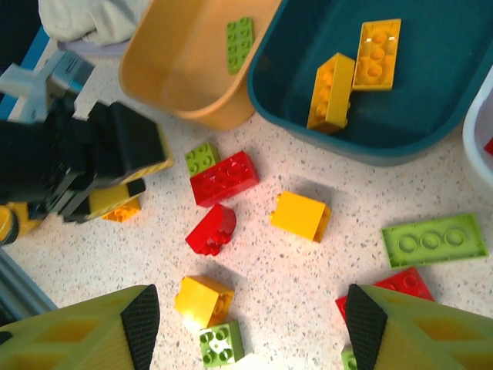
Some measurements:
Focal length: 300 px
Operator: Judging by the camera image, is 'the gripper is not to the right of the flat green brick at (434, 240)' false or true?
Robot: true
Operator: If this photo were flipped horizontally, would the flat green brick at (434, 240) appear on the right or left side of the gripper?
Robot: left
Operator: If the teal tray at (431, 92) were dragged vertically to the bottom of the photo, would the bottom-left quarter contain it?
Robot: no
Operator: Should a person facing the camera turn left to look at the teal tray at (431, 92)?
Robot: yes
Operator: In the camera view, which side of the yellow brick at (300, 216), right or left, faces away from the gripper?
Robot: right
